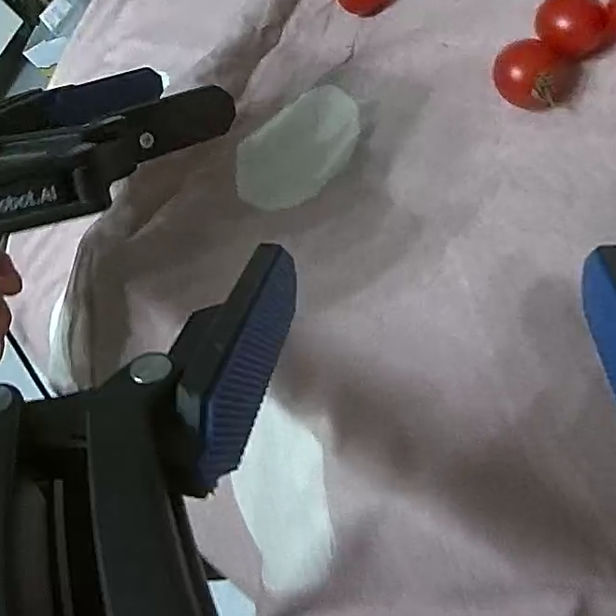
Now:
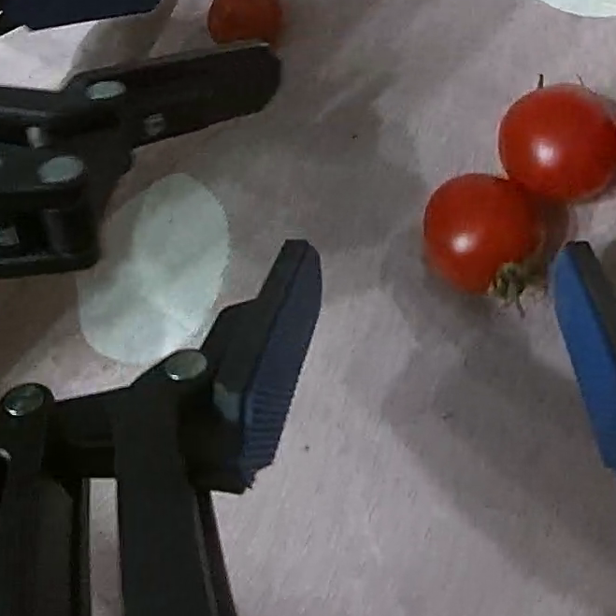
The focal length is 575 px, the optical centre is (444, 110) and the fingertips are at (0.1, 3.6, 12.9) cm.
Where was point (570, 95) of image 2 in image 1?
out of view
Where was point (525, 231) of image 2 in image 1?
[552, 62]
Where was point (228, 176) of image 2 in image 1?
[359, 81]
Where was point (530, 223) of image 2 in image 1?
[555, 59]
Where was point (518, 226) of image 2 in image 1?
[548, 59]
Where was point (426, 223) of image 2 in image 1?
[494, 71]
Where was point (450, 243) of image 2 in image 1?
[509, 73]
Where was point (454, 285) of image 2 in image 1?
[512, 99]
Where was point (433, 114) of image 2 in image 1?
[493, 30]
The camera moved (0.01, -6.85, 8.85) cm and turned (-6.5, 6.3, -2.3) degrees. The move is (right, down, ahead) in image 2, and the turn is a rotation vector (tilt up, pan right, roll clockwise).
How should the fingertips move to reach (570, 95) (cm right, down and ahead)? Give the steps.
Match in image 1: out of view, so can't triangulate
Depth by eye ≈ 13.6 cm
Right of the camera = (x - centre x) × depth / focal length = (570 - 444) × 13.6 / 575 = 3.0 cm
Down from the camera = (y - centre y) × depth / focal length = (95 - 110) × 13.6 / 575 = -0.4 cm
From the fingertips = (right, down, depth) - fingertips = (3.0, -0.4, 13.6) - (0.1, 3.6, 12.9) = (2.9, -4.0, 0.7) cm
Between the fingers? no
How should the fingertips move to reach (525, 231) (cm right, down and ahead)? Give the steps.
Match in image 1: (552, 62)
Lens distortion: small
Without the rotation = (552, 62) rotated by (6.5, -6.3, 2.3) degrees = (492, 0)
Shift in y = 0 - 231 = -231 px
Pixels from centre = 0 - 110 = -110 px
Depth = (focal length × move down - pixels from centre × move ahead) / shift = (575 × (-6.85) - (-110) × 8.85) / (-231) = (-3938.75 - (-973.5)) / (-231) = -2965.25 / (-231) = 12.8 cm
Right of the camera = (x - centre x) × depth / focal length = (525 - 444) × 12.8 / 575 = 1.8 cm
Down from the camera = (y - centre y) × depth / focal length = (231 - 110) × 12.8 / 575 = 2.7 cm
From the fingertips = (right, down, depth) - fingertips = (1.8, 2.7, 12.8) - (0.1, 3.6, 12.9) = (1.7, -0.9, -0.1) cm
Between the fingers? yes
